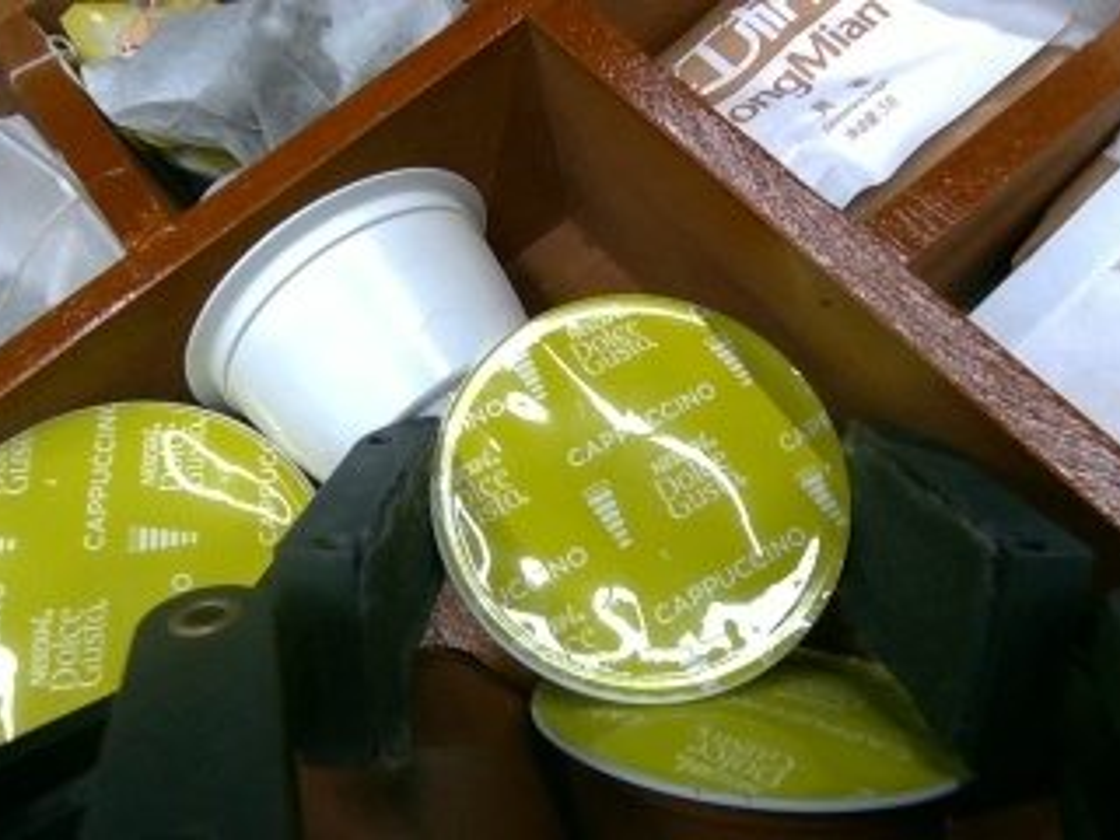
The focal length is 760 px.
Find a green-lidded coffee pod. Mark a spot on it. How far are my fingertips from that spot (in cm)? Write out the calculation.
Where the fingertips would meet: at (632, 463), depth ≈ 11.2 cm
Green-lidded coffee pod: at (642, 488), depth ≈ 8.3 cm
Ahead = object depth - fingertip depth = 8.3 - 11.2 = -2.9 cm
Right of the fingertips ≈ -0.1 cm
Down from the fingertips ≈ 0.1 cm
Straight-line distance = sqrt(ahead^2 + right^2 + down^2) = sqrt((-2.9)^2 + (-0.1)^2 + 0.1^2) = 2.9 cm
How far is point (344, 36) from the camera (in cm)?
12.1
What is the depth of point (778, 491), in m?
0.083
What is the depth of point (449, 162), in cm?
11.7
